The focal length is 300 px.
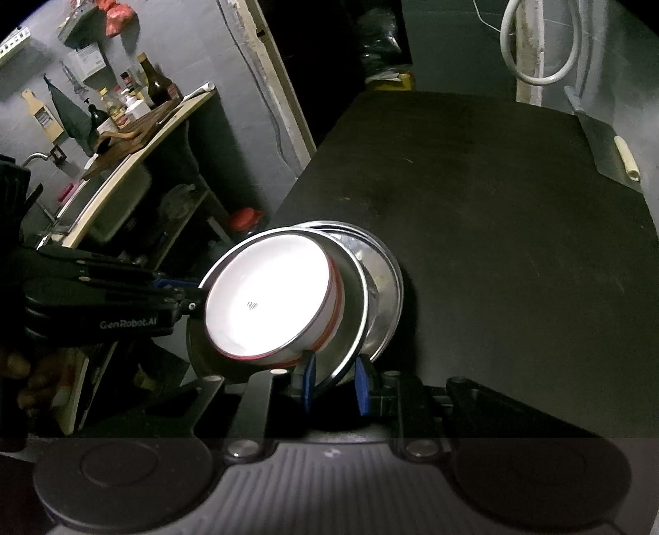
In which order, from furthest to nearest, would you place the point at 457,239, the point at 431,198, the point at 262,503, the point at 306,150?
the point at 306,150 → the point at 431,198 → the point at 457,239 → the point at 262,503

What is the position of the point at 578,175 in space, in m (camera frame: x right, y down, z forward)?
(0.310, -0.137, 0.277)

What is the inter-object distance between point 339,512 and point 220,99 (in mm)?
1115

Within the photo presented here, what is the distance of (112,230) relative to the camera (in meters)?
0.757

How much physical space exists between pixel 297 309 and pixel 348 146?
1.104 feet

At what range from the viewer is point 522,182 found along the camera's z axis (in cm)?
29.3

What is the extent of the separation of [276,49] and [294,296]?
0.901m

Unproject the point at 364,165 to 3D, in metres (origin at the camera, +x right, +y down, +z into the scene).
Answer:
(0.038, -0.151, 0.371)

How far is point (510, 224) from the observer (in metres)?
0.268

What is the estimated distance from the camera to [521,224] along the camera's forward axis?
0.872 ft

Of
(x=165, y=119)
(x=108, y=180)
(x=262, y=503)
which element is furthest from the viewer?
(x=165, y=119)

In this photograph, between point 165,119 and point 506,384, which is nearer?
point 506,384

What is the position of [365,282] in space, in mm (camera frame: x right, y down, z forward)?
(15, 0, 157)

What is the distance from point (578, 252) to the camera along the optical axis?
0.755 ft

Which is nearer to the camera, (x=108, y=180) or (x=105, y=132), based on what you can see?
(x=108, y=180)

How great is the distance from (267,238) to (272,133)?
3.034ft

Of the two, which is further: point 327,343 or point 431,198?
point 431,198

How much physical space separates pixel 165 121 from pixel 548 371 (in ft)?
3.471

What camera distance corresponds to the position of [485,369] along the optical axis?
20.8 cm

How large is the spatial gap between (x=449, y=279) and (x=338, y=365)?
0.515ft

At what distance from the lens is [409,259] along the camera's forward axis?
27.9 centimetres

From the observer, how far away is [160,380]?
42.39 inches

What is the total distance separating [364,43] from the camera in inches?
48.73
